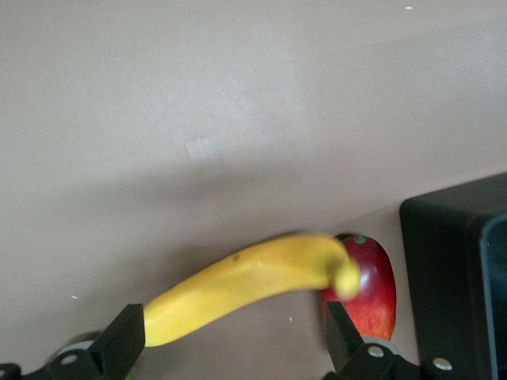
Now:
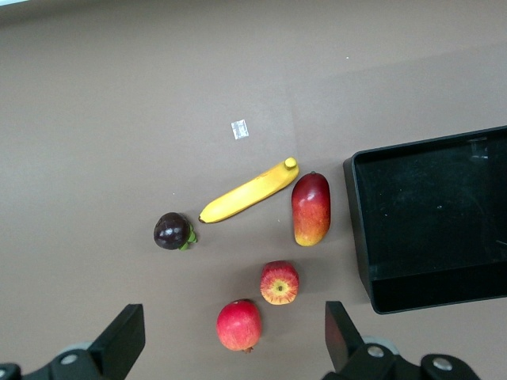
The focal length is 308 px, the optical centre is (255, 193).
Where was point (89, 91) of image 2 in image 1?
out of view
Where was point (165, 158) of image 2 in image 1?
[48, 230]
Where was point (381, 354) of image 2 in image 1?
on the gripper
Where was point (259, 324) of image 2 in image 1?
out of view
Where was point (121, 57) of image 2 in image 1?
out of view
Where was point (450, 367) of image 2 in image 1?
on the gripper
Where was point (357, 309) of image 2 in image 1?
out of view
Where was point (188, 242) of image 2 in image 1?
out of view
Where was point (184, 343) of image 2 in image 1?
out of view
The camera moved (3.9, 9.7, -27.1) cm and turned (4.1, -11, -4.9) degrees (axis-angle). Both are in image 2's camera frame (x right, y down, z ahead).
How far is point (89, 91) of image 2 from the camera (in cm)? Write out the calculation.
Match in image 1: out of view, so can't triangulate
Estimated depth ≈ 53.8 cm
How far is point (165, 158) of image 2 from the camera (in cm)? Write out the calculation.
Match in image 1: (48, 230)
Lens distortion: small
Without the rotation = (48, 230) rotated by (-4.1, 11, 4.9) degrees = (121, 234)
Parallax in y = 234 - 158 = 76 px
Pixels from centre = 234 - 193 = 41 px
Depth = (focal length · move down - pixels from centre · move ahead) / parallax = (308 · 9.7 - 41 · (-27.1)) / 76 = (2987.6 - (-1111.1)) / 76 = 4098.7 / 76 = 53.9 cm
